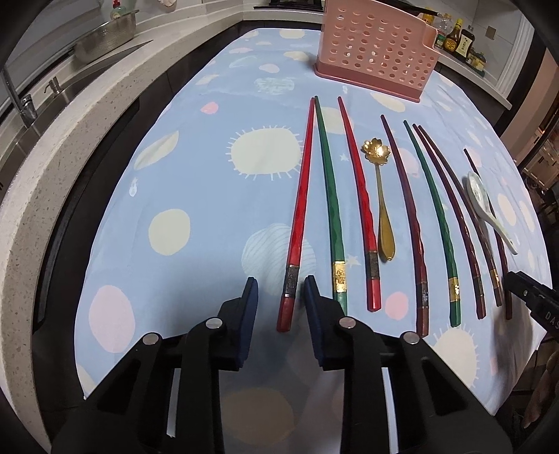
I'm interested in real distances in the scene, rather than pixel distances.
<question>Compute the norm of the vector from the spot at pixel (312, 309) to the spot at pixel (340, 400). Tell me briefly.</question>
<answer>Best guess: 69 mm.</answer>
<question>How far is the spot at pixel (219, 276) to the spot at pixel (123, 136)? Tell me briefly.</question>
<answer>About 213 mm.</answer>
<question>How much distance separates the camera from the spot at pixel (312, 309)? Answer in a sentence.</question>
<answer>I'd say 91 mm.</answer>
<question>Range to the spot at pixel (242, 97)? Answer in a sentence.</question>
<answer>It's 211 mm away.</answer>
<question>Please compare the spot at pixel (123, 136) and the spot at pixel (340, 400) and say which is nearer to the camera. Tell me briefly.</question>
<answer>Going with the spot at pixel (340, 400).</answer>
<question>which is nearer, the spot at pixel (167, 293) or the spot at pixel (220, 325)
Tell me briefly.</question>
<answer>The spot at pixel (220, 325), I think.</answer>
